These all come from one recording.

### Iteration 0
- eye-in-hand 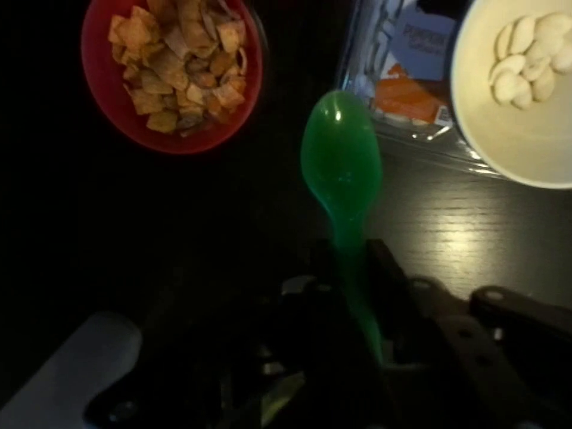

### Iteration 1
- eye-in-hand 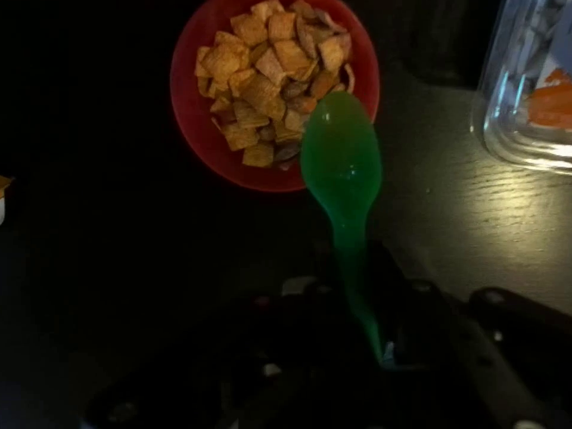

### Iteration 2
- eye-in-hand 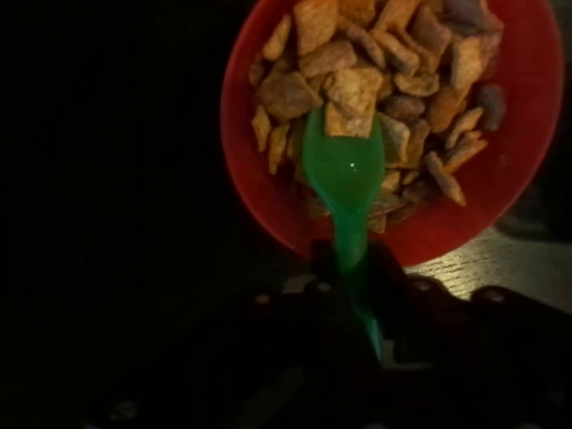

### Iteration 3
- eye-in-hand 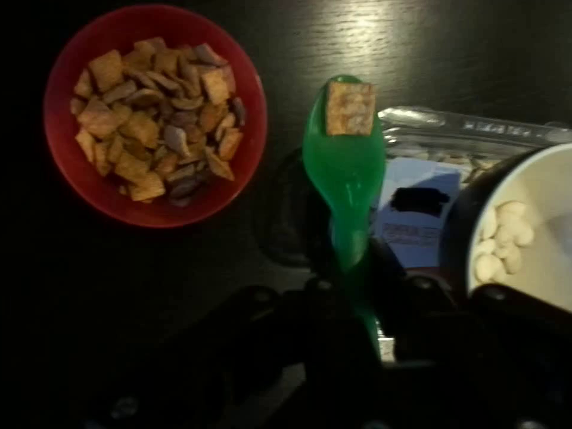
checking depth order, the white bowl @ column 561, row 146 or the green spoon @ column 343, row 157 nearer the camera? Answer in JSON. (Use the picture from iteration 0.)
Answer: {"estimate": "green spoon"}
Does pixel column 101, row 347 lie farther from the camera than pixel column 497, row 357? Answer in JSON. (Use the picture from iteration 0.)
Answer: {"estimate": true}
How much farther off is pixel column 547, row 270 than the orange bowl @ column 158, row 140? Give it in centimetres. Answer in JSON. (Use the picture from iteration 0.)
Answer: {"estimate_cm": 7.7}
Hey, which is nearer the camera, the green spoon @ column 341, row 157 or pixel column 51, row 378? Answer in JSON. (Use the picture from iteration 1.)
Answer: {"estimate": "green spoon @ column 341, row 157"}
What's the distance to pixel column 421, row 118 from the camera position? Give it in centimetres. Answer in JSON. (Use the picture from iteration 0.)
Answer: {"estimate_cm": 27.6}
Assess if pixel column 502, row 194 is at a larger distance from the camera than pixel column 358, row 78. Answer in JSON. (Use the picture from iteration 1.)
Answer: {"estimate": true}
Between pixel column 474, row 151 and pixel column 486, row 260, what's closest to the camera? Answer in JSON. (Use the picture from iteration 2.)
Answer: {"estimate": "pixel column 474, row 151"}
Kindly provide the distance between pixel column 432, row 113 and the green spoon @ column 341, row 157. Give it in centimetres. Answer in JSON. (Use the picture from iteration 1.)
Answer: {"estimate_cm": 16.9}
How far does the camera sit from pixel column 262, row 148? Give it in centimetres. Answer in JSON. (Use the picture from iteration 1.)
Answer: {"estimate_cm": 27.9}
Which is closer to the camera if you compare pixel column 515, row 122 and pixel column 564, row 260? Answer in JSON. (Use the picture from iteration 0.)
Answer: {"estimate": "pixel column 515, row 122"}
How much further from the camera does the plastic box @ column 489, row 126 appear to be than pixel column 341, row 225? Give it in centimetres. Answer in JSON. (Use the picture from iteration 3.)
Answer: {"estimate_cm": 11.0}
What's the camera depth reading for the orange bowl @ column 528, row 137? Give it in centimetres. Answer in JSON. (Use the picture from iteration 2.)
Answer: {"estimate_cm": 17.0}
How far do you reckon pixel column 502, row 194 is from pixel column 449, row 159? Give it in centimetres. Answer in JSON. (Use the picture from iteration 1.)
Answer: {"estimate_cm": 4.8}
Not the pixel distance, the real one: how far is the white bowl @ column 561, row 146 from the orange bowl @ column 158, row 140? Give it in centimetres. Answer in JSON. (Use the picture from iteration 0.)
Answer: {"estimate_cm": 25.0}
